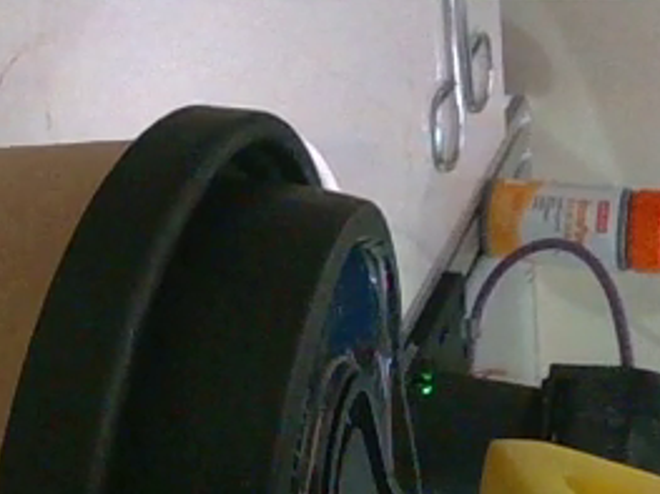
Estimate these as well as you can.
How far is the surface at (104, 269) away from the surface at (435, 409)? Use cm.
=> My estimate is 40.7 cm.
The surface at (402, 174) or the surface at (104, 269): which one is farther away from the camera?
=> The surface at (402, 174) lies farther out.
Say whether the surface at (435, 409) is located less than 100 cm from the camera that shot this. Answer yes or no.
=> Yes.
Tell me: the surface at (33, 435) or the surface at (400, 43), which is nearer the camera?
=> The surface at (33, 435) is closer.
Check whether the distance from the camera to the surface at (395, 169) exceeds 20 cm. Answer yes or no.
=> Yes.
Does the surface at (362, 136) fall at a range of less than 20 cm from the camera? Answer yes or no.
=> No.
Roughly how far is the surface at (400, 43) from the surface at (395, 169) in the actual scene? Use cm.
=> roughly 6.0 cm
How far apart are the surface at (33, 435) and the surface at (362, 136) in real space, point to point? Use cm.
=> Around 35.8 cm, point to point.
